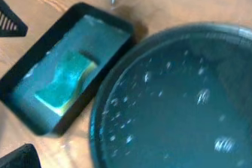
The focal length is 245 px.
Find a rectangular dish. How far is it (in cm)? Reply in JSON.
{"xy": [98, 34], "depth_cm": 54.5}
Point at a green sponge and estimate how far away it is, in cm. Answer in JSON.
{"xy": [67, 79], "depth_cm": 47.0}
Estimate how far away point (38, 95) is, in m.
0.468
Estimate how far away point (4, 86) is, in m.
0.499
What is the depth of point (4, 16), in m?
0.307
